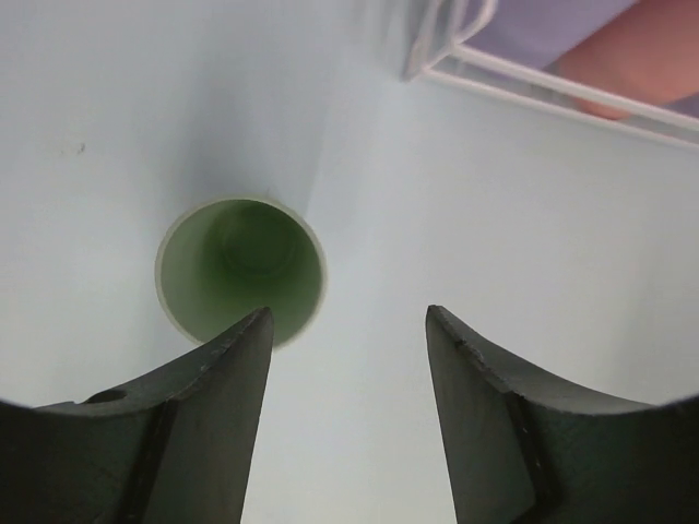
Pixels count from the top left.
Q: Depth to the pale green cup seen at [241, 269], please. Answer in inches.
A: 13.5
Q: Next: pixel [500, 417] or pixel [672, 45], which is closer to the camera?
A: pixel [500, 417]
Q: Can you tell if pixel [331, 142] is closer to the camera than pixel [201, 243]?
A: No
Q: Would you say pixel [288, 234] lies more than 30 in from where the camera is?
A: No
